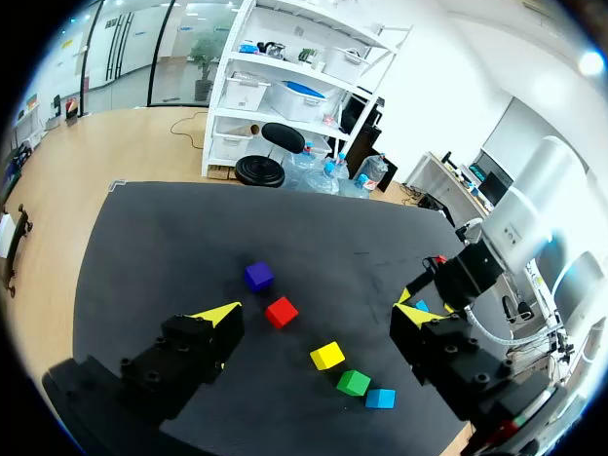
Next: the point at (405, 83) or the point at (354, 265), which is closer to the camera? the point at (354, 265)
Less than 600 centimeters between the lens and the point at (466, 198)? yes
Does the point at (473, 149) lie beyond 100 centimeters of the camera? yes
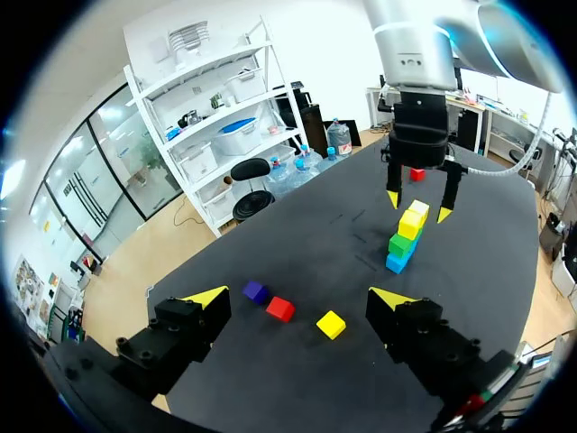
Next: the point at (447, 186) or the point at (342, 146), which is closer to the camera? the point at (447, 186)
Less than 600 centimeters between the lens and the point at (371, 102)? yes
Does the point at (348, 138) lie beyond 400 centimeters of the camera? no
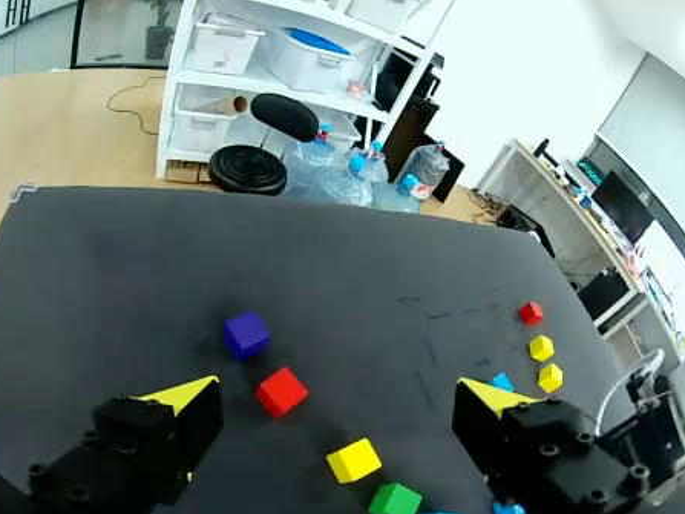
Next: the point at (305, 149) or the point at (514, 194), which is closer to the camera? the point at (305, 149)
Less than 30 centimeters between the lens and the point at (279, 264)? no
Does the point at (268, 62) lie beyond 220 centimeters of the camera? no
